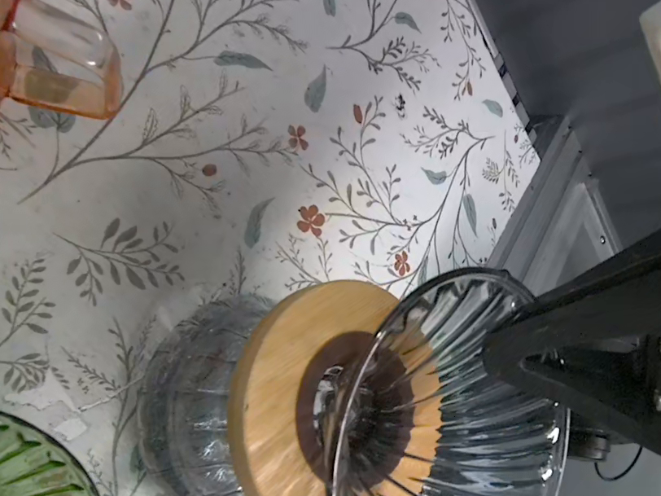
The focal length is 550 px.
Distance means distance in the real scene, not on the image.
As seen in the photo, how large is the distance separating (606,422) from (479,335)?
0.181 ft

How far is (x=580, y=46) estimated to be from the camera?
52.7cm

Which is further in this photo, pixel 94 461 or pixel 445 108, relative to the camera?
pixel 445 108

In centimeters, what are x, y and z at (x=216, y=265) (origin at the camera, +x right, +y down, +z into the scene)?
(-5.6, 1.1, 31.1)

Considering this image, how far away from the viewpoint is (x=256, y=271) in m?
0.32

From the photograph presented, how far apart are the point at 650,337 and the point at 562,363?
0.04 metres

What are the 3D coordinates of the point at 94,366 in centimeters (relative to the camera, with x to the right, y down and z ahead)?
(-10.2, 5.2, 26.9)

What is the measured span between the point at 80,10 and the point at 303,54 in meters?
0.12

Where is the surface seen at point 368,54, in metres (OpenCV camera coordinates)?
(0.030, -0.120, 0.403)

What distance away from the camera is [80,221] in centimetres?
27.7

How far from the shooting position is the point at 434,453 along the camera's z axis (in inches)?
8.38

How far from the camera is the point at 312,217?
353 millimetres

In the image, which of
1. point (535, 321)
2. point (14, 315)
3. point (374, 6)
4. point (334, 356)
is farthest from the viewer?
point (374, 6)

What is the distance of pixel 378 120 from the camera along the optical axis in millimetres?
399

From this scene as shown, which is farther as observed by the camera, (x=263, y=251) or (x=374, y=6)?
(x=374, y=6)

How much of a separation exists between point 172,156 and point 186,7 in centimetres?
7.5

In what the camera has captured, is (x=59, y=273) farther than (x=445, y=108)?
No

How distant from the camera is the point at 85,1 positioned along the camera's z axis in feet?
0.97

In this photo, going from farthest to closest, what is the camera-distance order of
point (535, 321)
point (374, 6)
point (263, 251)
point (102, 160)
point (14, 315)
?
point (374, 6)
point (263, 251)
point (102, 160)
point (14, 315)
point (535, 321)

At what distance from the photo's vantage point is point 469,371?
20.5 cm

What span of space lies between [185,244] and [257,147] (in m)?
0.07

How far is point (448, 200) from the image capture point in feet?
1.42
